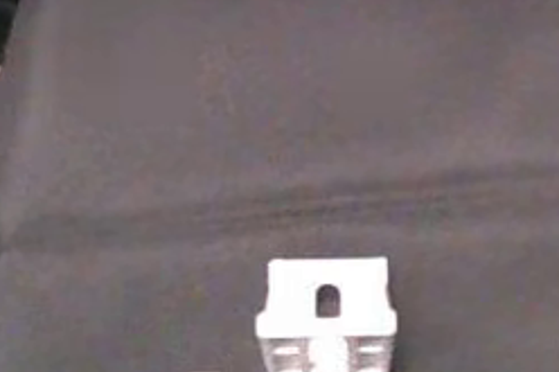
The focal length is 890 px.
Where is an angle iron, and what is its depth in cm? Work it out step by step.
Location: (330, 325)
Opposite edges: (255, 326), (395, 326)
Size in the image = 395 - 255 = 140 px
True size: about 3.5 cm
Depth = focal length * true size / size in the image = 890 * 3.5 / 140 = 22.2 cm
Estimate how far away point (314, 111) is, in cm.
31.8
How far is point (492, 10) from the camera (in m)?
0.35
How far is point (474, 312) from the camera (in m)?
0.27
